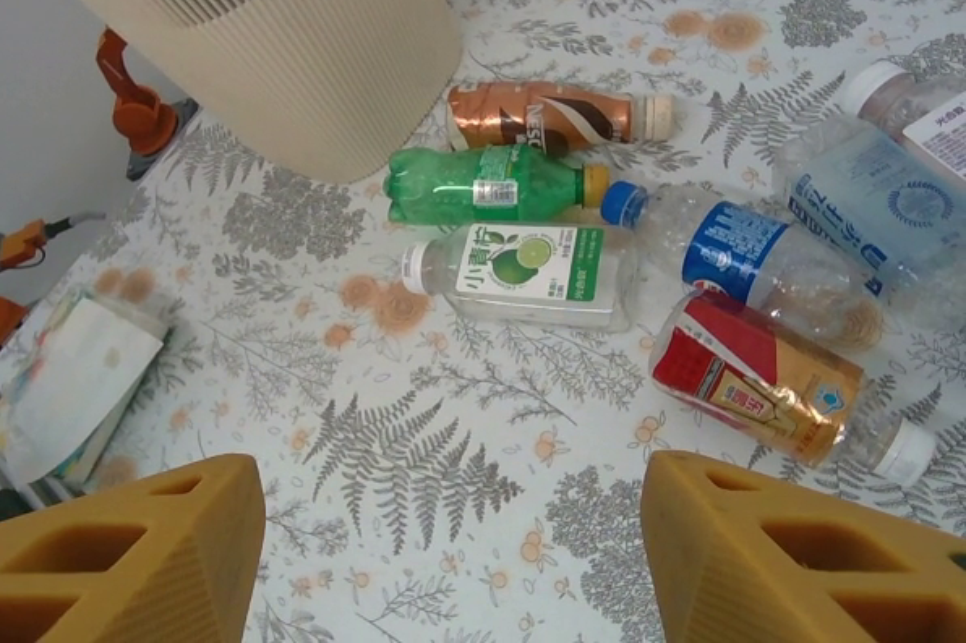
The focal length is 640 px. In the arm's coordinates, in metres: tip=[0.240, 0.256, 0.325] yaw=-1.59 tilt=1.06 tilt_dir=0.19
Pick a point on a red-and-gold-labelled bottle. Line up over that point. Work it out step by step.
Red-and-gold-labelled bottle: at (756, 384)
Going straight down, the gripper lands at: (650, 604)
Error right in the picture ≈ 0.072 m
Error up in the picture ≈ 0.093 m
Picture right, in the arm's axes = (cos(yaw), sin(yaw)) = (cos(-1.59), sin(-1.59)) = (-0.019, -1.000)
Picture up, in the arm's axes = (-sin(yaw), cos(yaw)) = (1.000, -0.019)
Move = error right × picture right + error up × picture up = 0.072 × (-0.019, -1.000) + 0.093 × (1.000, -0.019) = (0.092, -0.074) m
New position = tip + move = (0.240, 0.256) + (0.092, -0.074) = (0.332, 0.182) m
Length of the move = √(0.092² + (-0.074)²) = 0.118 m
Lined up before moving (within 0.02 m)? 0.118 ≥ 0.02, so no
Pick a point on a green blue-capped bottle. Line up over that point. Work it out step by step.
Green blue-capped bottle: at (488, 185)
Going straight down, the gripper lands at: (650, 604)
Error right in the picture ≈ -0.062 m
Error up in the picture ≈ 0.254 m
Picture right, in the arm's axes = (cos(yaw), sin(yaw)) = (cos(-1.59), sin(-1.59)) = (-0.019, -1.000)
Picture up, in the arm's axes = (-sin(yaw), cos(yaw)) = (1.000, -0.019)
Move = error right × picture right + error up × picture up = -0.062 × (-0.019, -1.000) + 0.254 × (1.000, -0.019) = (0.255, 0.057) m
New position = tip + move = (0.240, 0.256) + (0.255, 0.057) = (0.495, 0.313) m
Length of the move = √(0.255² + 0.057²) = 0.261 m
Lined up before moving (within 0.02 m)? 0.261 ≥ 0.02, so no
